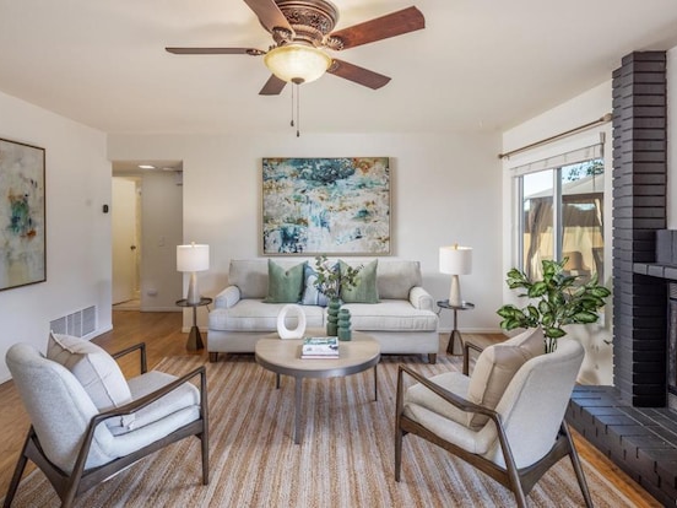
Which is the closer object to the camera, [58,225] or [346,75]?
[346,75]

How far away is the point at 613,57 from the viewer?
2686 millimetres

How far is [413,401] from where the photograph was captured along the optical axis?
2100 millimetres

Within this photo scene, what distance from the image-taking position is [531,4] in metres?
2.04

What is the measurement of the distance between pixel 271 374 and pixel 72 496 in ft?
6.83

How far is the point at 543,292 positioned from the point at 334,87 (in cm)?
233

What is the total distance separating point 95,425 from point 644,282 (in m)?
3.20

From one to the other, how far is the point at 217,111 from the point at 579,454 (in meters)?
3.95

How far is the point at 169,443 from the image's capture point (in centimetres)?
186

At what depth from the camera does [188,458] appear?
7.34 feet

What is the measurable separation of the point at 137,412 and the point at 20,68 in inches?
102

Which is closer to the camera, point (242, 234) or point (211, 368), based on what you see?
point (211, 368)

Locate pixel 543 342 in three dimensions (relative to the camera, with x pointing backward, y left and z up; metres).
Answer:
(-1.91, -0.98, -0.42)

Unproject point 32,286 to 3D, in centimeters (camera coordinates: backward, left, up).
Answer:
(-360, 287, -30)

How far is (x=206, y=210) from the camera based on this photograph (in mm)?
4798

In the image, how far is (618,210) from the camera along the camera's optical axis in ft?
9.14

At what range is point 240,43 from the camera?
2.41 meters

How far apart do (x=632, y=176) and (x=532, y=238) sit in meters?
1.82

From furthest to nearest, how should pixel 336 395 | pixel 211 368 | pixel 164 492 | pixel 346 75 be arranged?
pixel 211 368, pixel 336 395, pixel 346 75, pixel 164 492

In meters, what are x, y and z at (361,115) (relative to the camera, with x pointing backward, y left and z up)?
(-4.08, -0.23, 1.43)

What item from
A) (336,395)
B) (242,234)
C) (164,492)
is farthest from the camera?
(242,234)

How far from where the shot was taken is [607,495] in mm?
1997

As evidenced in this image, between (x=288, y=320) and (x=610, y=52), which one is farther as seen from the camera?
(x=288, y=320)
